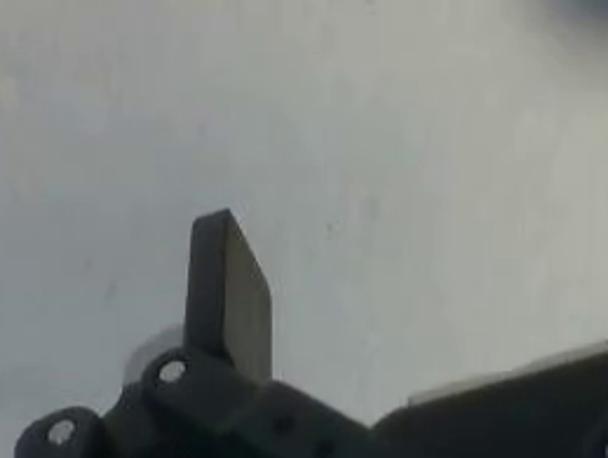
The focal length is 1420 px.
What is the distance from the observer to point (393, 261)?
1.736 ft

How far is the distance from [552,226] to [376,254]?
65mm

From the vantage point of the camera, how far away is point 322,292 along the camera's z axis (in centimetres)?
53.4

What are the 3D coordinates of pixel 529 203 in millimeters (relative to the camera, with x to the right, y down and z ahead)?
(81, -9, 518)

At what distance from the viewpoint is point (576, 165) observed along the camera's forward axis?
510 mm

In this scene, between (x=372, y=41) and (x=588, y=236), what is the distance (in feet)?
0.390

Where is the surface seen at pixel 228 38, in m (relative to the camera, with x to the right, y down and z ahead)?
(-0.024, -0.061, 0.468)

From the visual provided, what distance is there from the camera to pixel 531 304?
0.548 m

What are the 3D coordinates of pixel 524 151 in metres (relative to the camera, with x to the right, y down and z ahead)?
(0.077, -0.027, 0.505)

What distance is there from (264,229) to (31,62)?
0.335ft

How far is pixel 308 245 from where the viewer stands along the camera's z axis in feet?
1.709

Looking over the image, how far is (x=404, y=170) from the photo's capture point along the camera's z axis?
0.505 meters

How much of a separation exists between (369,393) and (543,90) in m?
0.147

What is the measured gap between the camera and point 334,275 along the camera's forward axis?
1.740 ft

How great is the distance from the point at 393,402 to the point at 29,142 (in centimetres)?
18.4

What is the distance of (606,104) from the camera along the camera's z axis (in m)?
0.496

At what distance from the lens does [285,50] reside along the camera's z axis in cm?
47.2
